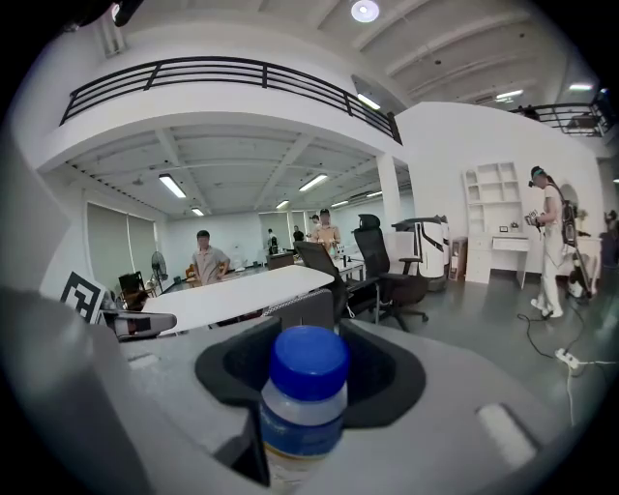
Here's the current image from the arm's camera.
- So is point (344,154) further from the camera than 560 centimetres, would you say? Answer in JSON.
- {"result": false}
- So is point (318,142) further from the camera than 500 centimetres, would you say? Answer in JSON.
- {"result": false}
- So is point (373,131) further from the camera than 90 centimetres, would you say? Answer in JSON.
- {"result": true}
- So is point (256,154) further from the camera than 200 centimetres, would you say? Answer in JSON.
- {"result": true}
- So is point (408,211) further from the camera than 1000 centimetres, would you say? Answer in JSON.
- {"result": false}
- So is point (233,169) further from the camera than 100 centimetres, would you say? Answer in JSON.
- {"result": true}
